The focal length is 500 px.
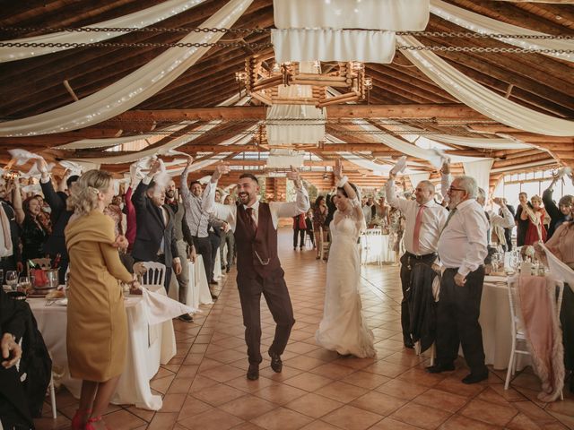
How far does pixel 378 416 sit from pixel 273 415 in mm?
646

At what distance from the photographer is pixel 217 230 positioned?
779cm

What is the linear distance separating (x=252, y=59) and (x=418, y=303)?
10.7ft

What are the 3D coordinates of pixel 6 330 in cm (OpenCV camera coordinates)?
(-118, 48, 208)

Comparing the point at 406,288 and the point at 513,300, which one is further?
the point at 406,288

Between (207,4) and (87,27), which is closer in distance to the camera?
(87,27)

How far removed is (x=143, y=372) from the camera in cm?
317

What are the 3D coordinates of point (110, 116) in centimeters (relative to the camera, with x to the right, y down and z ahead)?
(-204, -115, 575)

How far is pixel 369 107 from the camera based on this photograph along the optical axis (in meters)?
8.88

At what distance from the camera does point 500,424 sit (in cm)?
297

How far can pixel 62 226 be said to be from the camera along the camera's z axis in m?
4.30

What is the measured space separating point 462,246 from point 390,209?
807 centimetres

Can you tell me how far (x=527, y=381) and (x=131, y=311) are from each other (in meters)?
2.89

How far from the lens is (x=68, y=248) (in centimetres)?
255

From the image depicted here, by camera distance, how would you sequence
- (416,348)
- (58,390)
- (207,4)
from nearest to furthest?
(58,390)
(416,348)
(207,4)

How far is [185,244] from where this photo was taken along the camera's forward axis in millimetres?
5762

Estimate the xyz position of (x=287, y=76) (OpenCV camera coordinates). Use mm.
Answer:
(5, -1506, 5395)

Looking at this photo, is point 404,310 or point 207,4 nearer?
point 404,310

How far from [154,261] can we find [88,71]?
10.5 ft

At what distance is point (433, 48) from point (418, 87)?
528 cm

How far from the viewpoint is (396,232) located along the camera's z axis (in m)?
11.0

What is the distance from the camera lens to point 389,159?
52.0 feet

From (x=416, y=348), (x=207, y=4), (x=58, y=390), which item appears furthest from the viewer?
(x=207, y=4)
